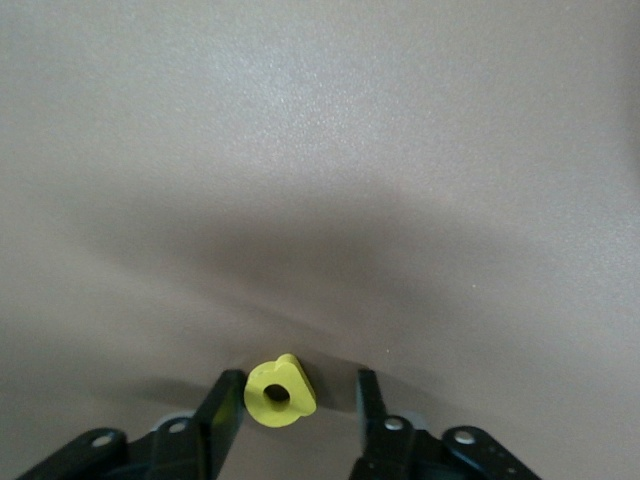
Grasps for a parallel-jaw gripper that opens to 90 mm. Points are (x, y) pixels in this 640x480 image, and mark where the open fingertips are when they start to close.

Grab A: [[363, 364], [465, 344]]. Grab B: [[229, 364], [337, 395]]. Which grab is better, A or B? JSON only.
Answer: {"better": "B", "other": "misses"}

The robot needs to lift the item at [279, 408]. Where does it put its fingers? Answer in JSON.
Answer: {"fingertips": [[220, 381], [341, 398]]}

